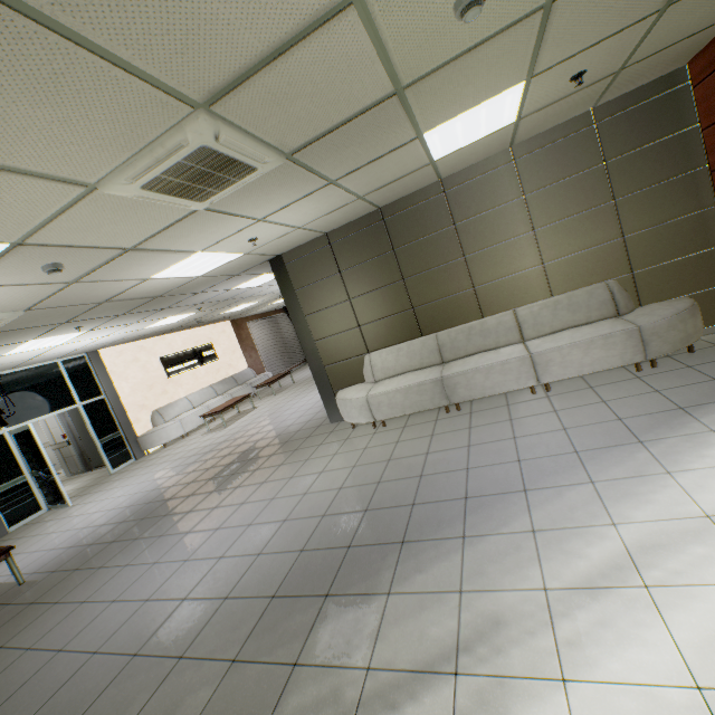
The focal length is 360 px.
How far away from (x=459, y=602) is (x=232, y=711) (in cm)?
145

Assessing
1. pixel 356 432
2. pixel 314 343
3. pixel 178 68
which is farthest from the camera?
pixel 314 343

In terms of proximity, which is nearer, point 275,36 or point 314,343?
point 275,36

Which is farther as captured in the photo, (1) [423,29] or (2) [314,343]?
(2) [314,343]

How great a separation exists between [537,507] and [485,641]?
1162 millimetres

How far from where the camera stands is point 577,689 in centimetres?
159

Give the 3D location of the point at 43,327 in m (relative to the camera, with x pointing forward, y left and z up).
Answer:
(5.59, 4.91, 0.46)

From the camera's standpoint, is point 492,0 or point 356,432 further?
point 356,432

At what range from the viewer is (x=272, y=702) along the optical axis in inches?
79.7

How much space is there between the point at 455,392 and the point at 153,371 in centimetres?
1013

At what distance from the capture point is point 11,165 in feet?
6.46

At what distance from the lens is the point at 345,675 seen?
79.8 inches

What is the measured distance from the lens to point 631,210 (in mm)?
4738

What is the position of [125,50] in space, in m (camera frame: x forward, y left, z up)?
(1.54, 1.00, 1.32)

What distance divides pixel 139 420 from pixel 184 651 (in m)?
9.51

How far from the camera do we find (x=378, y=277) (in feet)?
19.7

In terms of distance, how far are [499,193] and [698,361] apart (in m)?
3.24

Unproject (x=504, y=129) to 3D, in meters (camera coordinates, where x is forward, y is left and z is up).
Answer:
(4.18, -1.72, 2.67)

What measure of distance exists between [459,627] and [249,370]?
14311 mm

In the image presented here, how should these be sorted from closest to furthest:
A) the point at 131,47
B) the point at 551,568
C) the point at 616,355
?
1. the point at 131,47
2. the point at 551,568
3. the point at 616,355

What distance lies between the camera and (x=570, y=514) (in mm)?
2596

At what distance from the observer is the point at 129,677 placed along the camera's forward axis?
257 cm

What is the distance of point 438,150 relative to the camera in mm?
4090
